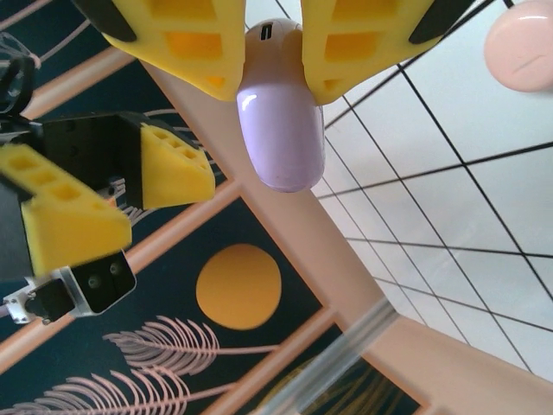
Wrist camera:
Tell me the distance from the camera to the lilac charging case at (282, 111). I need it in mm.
Close to 80 millimetres.

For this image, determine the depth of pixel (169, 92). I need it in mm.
705 millimetres from the camera.

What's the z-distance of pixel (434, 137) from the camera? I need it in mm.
I'd estimate 311 millimetres.

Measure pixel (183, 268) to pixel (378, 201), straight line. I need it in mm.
My estimate is 420 millimetres.

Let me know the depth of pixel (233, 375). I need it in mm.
Looks like 706 millimetres.

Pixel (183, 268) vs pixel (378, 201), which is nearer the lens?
The closer one is pixel (378, 201).

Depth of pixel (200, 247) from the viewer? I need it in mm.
Somewhere near 705 millimetres.

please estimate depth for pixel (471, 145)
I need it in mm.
Pixel (471, 145) sits about 280 millimetres away.

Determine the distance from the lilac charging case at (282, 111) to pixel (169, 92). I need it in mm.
Approximately 697 millimetres.

